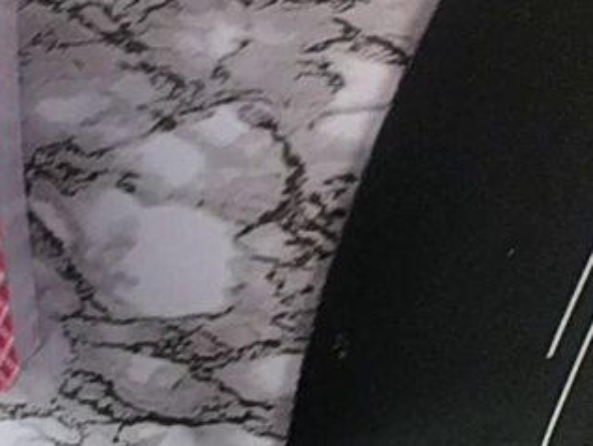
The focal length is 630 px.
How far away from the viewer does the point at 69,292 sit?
11.1cm

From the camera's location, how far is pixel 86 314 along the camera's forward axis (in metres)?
0.112

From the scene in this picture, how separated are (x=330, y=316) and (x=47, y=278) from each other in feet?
0.173

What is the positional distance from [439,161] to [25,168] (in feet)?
0.239

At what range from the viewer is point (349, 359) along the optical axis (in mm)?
112

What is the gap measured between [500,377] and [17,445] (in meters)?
0.099

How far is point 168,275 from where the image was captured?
11.0cm

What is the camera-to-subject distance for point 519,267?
10.9cm

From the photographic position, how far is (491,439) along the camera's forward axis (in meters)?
0.116

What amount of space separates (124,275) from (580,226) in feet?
0.274

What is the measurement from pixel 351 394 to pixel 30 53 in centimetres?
8.5

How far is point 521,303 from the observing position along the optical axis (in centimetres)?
11.0

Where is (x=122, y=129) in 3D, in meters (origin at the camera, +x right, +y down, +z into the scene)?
(-0.030, -0.016, 0.105)

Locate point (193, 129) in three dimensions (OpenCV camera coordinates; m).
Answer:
(-0.017, -0.016, 0.105)

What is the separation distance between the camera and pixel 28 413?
0.116 metres

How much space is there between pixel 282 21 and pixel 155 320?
5.7 centimetres

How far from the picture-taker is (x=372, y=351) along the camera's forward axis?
0.111 meters

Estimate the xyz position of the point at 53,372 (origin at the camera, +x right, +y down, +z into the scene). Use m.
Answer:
(-0.048, 0.029, 0.114)
